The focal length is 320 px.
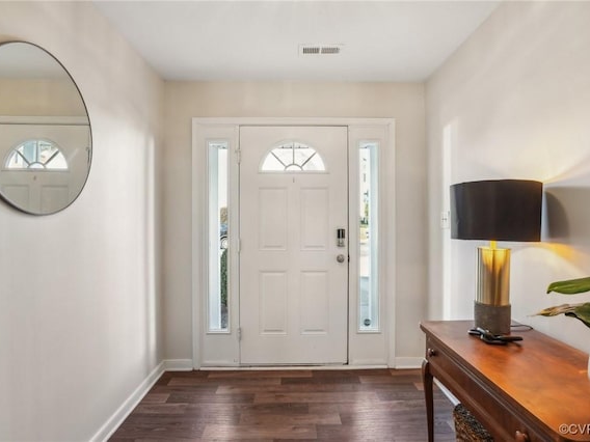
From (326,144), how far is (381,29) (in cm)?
95

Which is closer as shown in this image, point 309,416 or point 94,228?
point 94,228

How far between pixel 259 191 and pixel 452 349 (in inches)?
73.7

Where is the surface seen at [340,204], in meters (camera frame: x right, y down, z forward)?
(0.38, -0.14, 2.73)

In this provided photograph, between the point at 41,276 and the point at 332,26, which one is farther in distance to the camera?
the point at 332,26

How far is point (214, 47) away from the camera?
2.18 m

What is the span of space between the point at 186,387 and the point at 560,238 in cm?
253

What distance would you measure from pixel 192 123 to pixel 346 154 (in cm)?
133

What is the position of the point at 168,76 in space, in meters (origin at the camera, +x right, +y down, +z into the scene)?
(-1.04, -1.20, 2.63)

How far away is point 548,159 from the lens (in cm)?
146

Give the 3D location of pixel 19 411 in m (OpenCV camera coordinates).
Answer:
(-1.11, 0.77, 1.28)

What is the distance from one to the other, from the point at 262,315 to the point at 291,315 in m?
0.25

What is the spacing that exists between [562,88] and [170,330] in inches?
117

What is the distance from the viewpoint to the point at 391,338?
275 centimetres

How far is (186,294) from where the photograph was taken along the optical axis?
8.88 feet

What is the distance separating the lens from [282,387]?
2417mm

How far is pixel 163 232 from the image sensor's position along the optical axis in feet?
8.84

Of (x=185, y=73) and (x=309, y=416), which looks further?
(x=185, y=73)

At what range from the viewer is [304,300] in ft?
8.99

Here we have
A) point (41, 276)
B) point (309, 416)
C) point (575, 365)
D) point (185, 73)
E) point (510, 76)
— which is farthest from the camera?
point (185, 73)

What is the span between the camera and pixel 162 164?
8.79 feet

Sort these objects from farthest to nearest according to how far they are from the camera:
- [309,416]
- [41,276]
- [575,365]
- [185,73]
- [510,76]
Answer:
[185,73] → [309,416] → [510,76] → [41,276] → [575,365]

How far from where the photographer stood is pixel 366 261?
2.80 m
